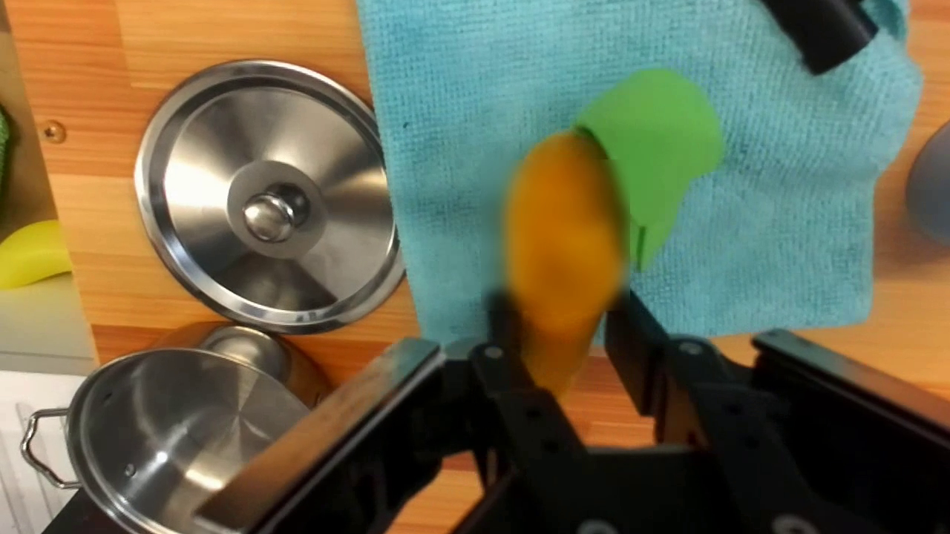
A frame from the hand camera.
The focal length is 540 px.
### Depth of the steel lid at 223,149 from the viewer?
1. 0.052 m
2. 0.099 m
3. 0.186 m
3

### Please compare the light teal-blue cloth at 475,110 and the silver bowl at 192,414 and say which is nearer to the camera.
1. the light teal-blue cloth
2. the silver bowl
1

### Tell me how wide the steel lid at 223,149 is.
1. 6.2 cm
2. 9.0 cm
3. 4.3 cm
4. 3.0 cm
2

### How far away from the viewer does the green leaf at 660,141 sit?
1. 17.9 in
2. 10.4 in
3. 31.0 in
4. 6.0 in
4

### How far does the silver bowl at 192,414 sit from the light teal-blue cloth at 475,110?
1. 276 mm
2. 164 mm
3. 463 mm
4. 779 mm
2

